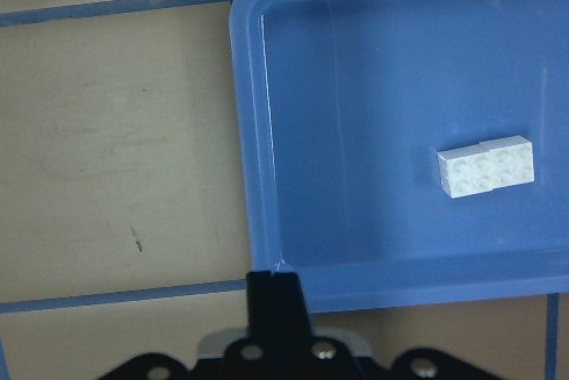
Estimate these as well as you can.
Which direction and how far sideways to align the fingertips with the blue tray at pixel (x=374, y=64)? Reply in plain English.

3.7 inches right to line up with the blue tray at pixel (x=374, y=64).

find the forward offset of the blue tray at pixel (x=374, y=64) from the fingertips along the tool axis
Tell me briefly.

About 10.1 inches.

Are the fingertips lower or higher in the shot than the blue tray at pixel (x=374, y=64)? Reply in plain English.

The fingertips are lower in the shot.

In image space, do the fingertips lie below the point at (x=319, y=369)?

No.

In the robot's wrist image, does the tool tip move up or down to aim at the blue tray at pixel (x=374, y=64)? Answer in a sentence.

Move up in the image.

